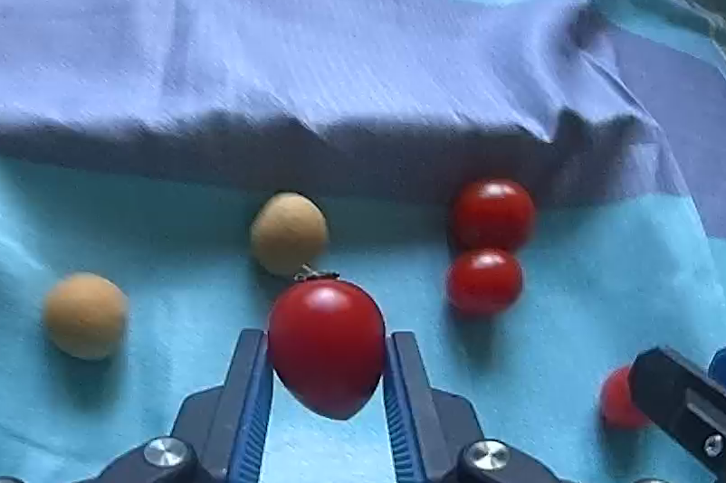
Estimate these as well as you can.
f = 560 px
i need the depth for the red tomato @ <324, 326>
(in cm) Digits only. 11.4
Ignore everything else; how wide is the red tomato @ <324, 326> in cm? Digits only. 2.5
